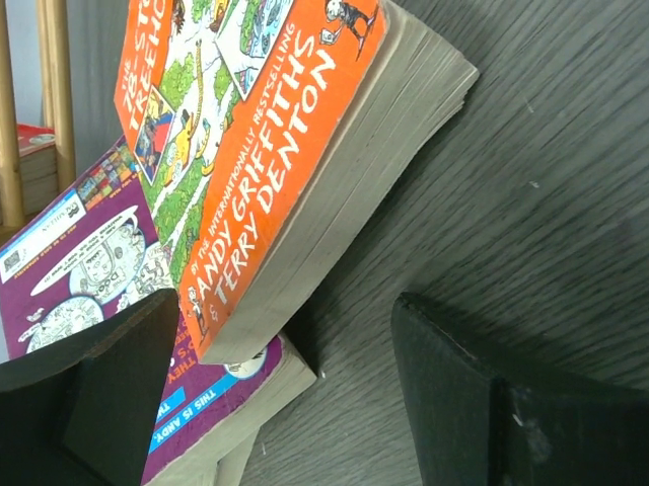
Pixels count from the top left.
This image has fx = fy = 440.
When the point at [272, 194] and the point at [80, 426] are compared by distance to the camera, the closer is the point at [80, 426].
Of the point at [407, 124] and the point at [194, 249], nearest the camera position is the point at [407, 124].
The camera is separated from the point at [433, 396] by 4.3 in.
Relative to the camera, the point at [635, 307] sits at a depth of 4.1 in.
